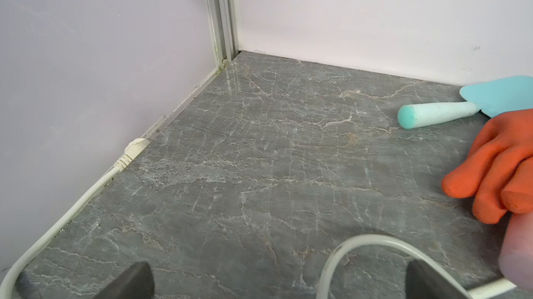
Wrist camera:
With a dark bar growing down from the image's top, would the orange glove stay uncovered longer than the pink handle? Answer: no
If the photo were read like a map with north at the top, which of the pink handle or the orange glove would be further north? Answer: the orange glove
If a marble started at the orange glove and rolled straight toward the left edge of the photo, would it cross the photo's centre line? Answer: yes
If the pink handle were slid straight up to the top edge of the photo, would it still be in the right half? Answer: yes
